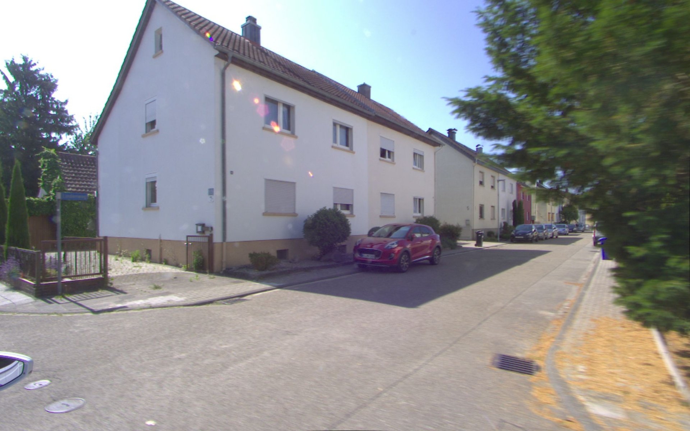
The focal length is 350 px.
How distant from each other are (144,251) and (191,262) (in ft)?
11.4

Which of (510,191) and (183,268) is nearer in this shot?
(183,268)

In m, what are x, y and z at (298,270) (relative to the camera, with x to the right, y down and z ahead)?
(-1.45, 1.41, 10.76)

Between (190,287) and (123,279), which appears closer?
(190,287)

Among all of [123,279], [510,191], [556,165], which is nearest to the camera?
[556,165]

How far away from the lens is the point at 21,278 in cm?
813

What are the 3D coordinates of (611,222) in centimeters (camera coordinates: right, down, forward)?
(296, 0, 392)

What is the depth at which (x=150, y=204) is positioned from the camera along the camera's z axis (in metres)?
13.6

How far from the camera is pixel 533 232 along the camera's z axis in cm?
2903

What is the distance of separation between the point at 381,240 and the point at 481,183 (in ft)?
77.9

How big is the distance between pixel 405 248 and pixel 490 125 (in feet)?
24.4

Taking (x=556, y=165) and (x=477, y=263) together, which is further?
(x=477, y=263)

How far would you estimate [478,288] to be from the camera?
871 cm

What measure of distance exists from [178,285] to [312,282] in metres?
3.38

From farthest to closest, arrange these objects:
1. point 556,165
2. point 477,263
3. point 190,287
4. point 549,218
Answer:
point 549,218 → point 477,263 → point 190,287 → point 556,165

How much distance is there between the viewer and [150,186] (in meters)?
13.6

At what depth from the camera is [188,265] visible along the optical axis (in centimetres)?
1113

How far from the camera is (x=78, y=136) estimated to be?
41.5 m

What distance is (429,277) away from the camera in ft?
34.7

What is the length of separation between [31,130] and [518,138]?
51.0 m

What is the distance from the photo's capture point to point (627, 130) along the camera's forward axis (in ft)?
8.86

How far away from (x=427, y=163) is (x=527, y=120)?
19.1 meters

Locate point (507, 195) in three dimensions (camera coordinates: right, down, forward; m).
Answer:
(17.80, -2.80, 38.77)
